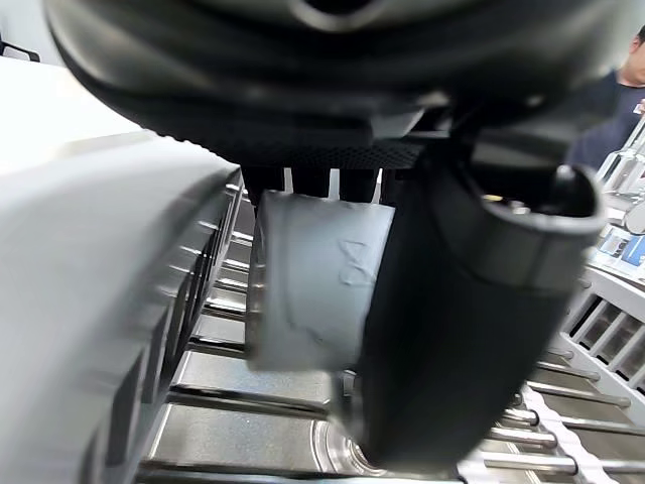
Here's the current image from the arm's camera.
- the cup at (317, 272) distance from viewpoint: 0.092 meters
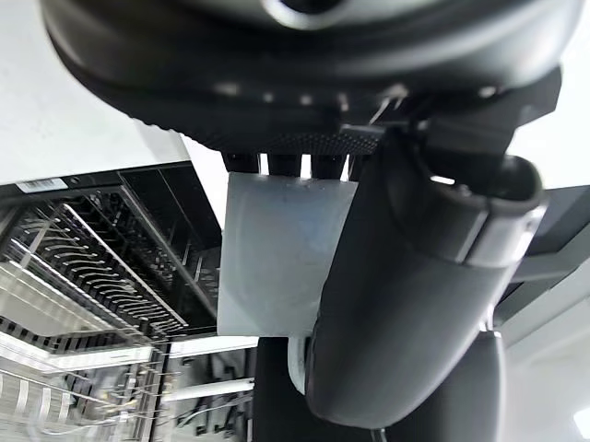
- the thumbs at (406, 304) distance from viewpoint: 0.052 meters
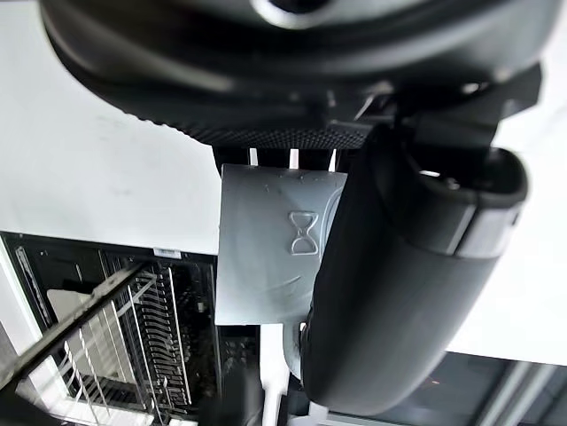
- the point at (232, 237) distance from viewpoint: 0.105 meters
